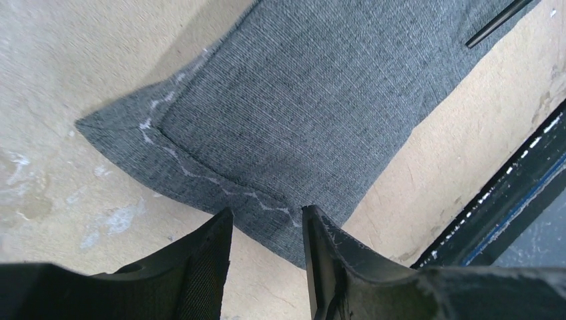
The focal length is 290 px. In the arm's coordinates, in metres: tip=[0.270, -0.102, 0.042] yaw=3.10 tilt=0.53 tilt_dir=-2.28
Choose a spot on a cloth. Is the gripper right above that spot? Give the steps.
Cloth: at (267, 133)
Going straight down, the gripper lands at: (270, 208)
Error right in the image ≈ -0.001 m
Error up in the image ≈ 0.041 m
Image right, in the arm's axes = (cos(yaw), sin(yaw)) = (cos(3.10), sin(3.10)) = (-0.999, 0.042)
Image up, in the arm's axes = (-sin(yaw), cos(yaw)) = (-0.042, -0.999)
Move = error right × image right + error up × image up = -0.001 × (-0.999, 0.042) + 0.041 × (-0.042, -0.999) = (-0.001, -0.041) m
New position = tip + move = (0.270, -0.102) + (-0.001, -0.041) = (0.269, -0.143) m
Length of the move = √((-0.001)² + (-0.041)²) = 0.041 m
Lined up (within 0.02 m)? 0.041 ≥ 0.02, so no
